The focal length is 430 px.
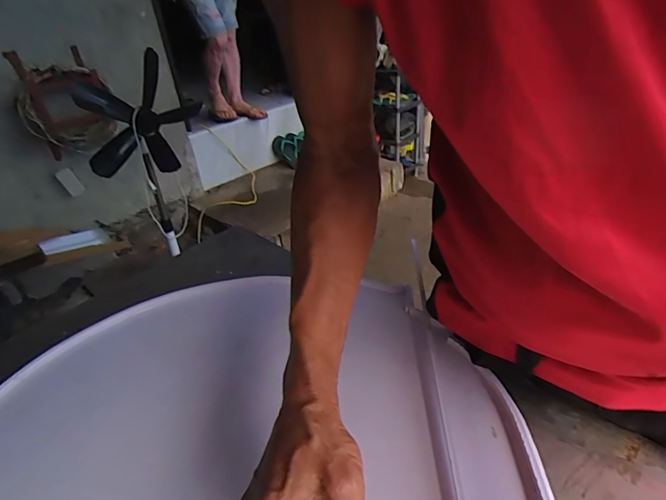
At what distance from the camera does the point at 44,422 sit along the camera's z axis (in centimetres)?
45.9

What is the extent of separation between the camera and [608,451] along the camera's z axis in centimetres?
37.2

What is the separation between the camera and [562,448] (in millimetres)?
377

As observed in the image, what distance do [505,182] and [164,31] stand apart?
6.059 ft

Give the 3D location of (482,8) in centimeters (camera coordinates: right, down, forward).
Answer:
(6.6, -10.6, 18.7)

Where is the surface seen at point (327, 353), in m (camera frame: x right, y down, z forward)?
(-0.004, 0.078, 0.322)

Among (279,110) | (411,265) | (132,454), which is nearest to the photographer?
(132,454)

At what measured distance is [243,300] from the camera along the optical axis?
570mm

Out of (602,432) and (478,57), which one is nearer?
(478,57)

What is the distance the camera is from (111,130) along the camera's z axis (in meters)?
1.558

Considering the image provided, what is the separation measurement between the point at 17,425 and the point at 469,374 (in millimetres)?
479

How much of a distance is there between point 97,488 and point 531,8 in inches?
20.46

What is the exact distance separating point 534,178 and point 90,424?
0.492 meters

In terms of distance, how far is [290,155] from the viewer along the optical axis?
7.861 ft

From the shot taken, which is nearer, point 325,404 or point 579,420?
point 325,404

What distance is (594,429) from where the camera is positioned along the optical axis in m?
0.389

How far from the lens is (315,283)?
13.51 inches

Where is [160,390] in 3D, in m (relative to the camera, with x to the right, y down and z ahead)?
(-0.198, 0.160, 0.488)

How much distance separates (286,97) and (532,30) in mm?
2560

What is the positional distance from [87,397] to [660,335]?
538 millimetres

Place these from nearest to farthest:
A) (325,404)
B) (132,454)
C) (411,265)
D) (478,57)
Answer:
(478,57), (325,404), (132,454), (411,265)

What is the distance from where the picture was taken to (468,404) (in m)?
0.412

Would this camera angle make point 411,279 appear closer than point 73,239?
Yes
